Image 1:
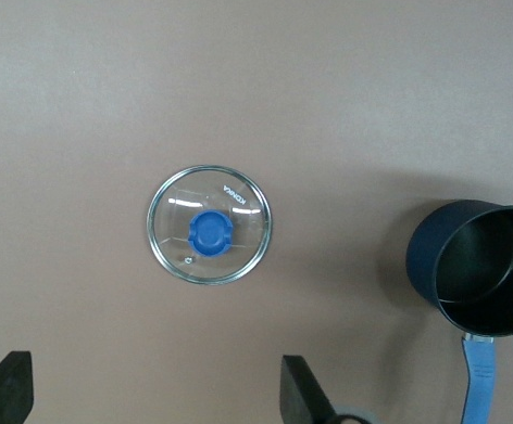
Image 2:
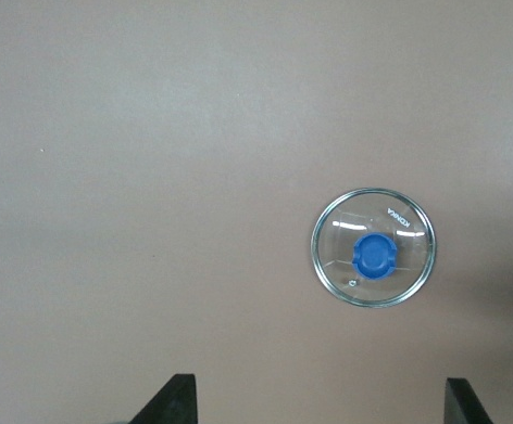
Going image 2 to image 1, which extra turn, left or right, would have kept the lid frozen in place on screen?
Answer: Left
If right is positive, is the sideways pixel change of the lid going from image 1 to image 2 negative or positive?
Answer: Positive
